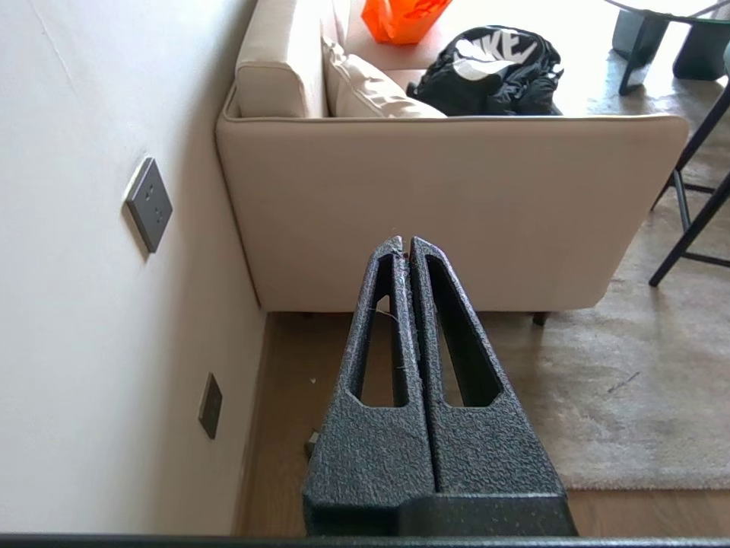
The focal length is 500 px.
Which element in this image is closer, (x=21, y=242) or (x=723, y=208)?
(x=21, y=242)

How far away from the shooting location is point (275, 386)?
1254 mm

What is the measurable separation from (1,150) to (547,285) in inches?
41.50

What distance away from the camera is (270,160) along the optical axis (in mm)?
892

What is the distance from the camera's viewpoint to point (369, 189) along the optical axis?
94.1cm

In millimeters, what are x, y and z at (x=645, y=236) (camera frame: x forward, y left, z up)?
(1598, -905, 120)

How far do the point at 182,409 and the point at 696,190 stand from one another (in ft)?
5.374

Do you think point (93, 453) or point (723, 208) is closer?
point (93, 453)

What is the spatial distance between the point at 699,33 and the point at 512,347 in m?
1.912

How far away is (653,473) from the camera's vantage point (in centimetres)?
110.0

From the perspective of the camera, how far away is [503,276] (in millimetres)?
1128

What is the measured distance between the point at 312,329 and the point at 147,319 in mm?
794

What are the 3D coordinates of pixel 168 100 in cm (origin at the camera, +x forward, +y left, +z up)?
(66.4, 26.3, 23.2)

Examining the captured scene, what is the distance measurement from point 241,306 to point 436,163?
49.9 centimetres

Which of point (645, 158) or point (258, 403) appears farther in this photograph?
point (258, 403)

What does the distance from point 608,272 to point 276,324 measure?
84.3cm

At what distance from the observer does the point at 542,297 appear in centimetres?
118.2

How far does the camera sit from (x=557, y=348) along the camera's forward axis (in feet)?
4.329

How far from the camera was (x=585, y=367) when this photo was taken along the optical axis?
1280 mm

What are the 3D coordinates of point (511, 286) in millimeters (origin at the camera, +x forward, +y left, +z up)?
(1152, -338, -31)

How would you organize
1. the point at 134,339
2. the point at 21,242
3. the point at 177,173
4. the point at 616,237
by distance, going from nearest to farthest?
the point at 21,242, the point at 134,339, the point at 177,173, the point at 616,237

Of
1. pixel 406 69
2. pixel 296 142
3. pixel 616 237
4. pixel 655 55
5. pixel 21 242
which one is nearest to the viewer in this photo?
pixel 21 242

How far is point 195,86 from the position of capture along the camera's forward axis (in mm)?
765
